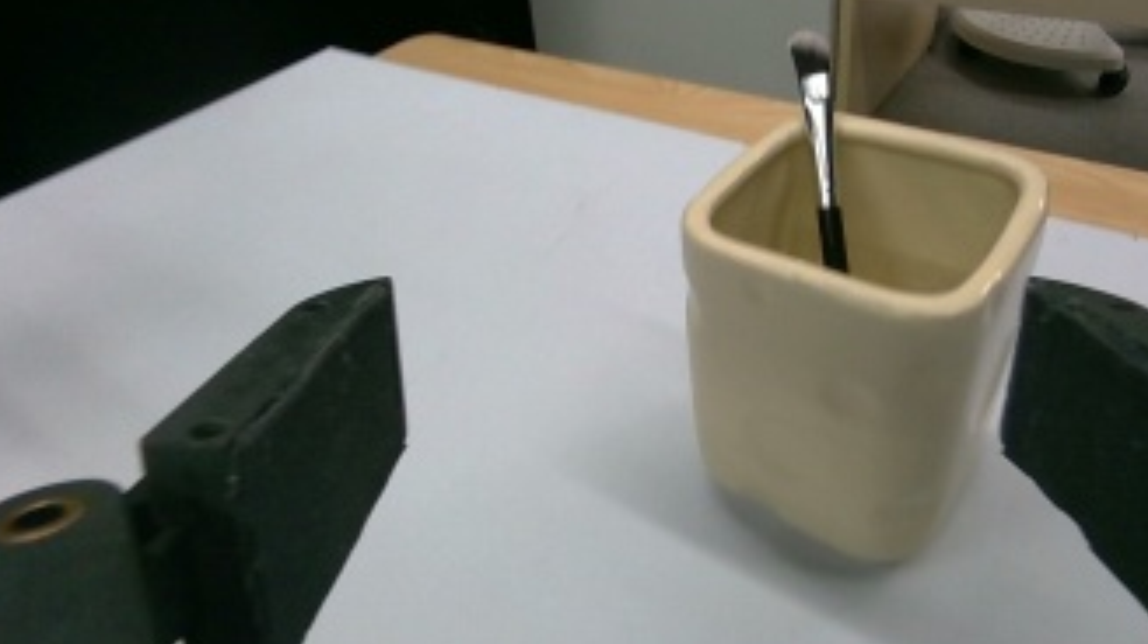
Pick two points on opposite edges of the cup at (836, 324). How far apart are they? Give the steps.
Actual size ≈ 12.2 cm
Opposite edges: (787, 519), (888, 126)
Size in pixels = √((888 - 787)² + (519 - 126)²) = 406 px
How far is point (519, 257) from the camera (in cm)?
37.9
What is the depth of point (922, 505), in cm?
20.9
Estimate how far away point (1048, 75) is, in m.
1.753
